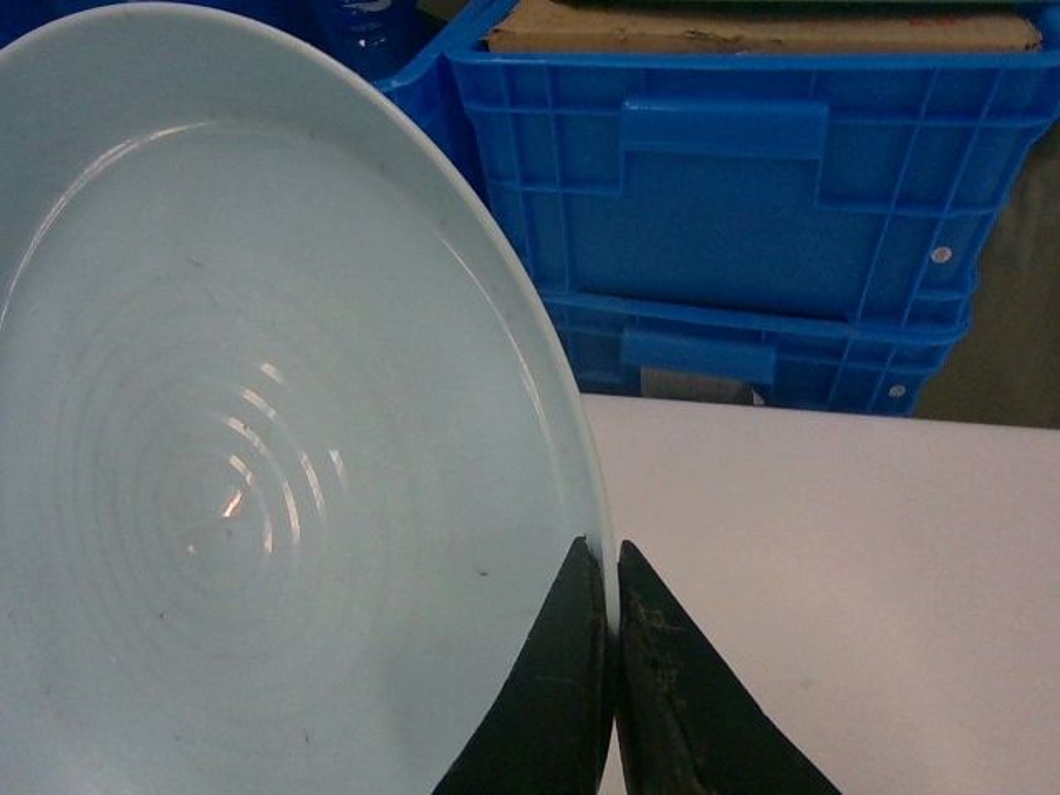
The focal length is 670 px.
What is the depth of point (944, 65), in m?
0.303
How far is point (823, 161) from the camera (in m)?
0.349
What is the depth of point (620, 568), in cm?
8.7
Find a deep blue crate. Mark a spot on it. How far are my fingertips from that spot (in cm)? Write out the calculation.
Where the fingertips would meet: pixel (600, 565), depth ≈ 10.1 cm
Deep blue crate: pixel (800, 186), depth ≈ 36.2 cm
Ahead = object depth − fingertip depth = 36.2 − 10.1 = 26.1 cm
Right of the fingertips ≈ 13.2 cm
Down from the fingertips ≈ -14.8 cm
Distance = √(ahead² + right² + down²) = √(26.1² + 13.2² + (-14.8)²) = 32.8 cm
